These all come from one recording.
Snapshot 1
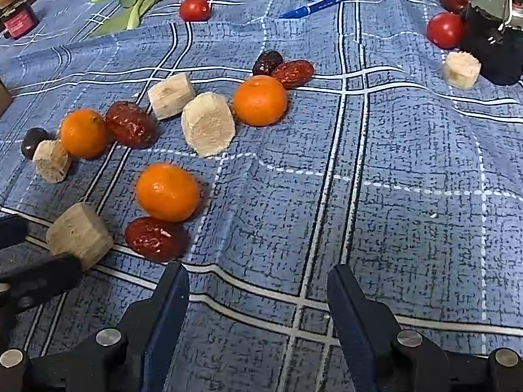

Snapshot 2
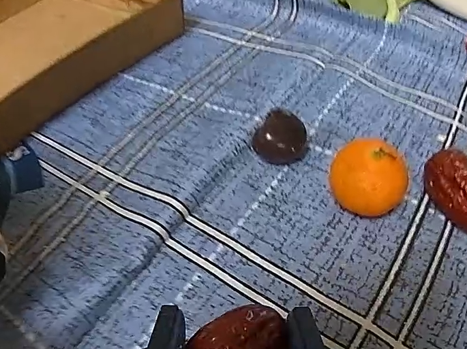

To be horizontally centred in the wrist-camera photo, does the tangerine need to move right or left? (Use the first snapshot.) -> right
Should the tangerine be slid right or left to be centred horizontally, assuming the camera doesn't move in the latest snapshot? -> left
